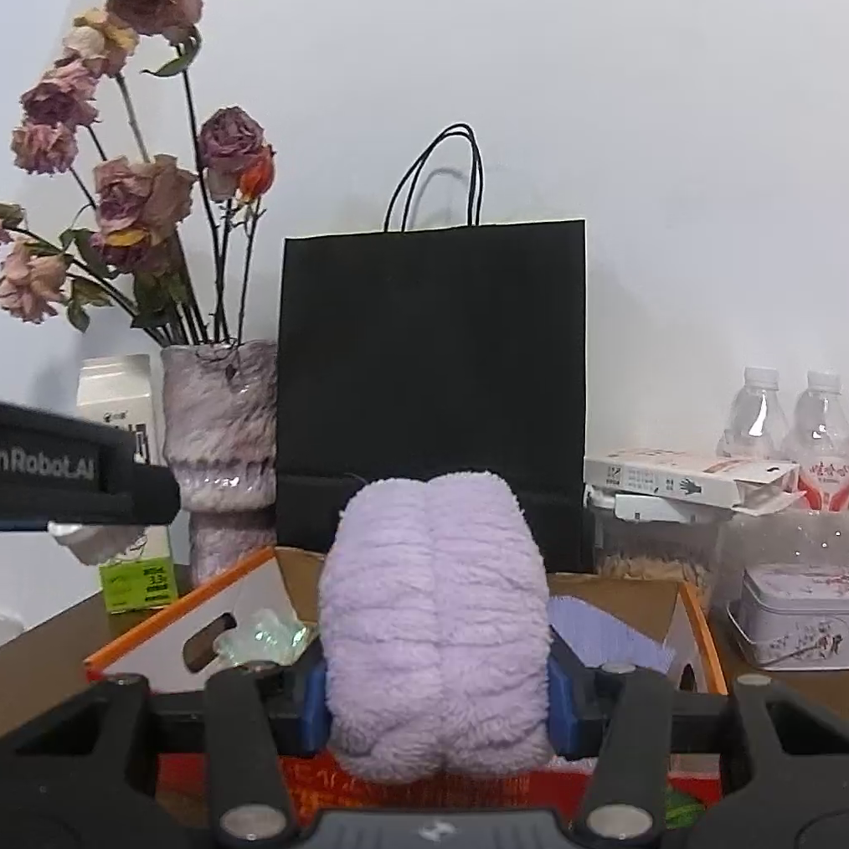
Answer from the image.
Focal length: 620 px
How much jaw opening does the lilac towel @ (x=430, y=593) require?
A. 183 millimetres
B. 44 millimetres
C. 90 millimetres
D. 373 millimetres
B. 44 millimetres
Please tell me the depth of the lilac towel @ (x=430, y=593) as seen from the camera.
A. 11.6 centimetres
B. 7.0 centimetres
A. 11.6 centimetres
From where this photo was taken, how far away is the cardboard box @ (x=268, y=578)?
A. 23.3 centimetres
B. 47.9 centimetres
B. 47.9 centimetres
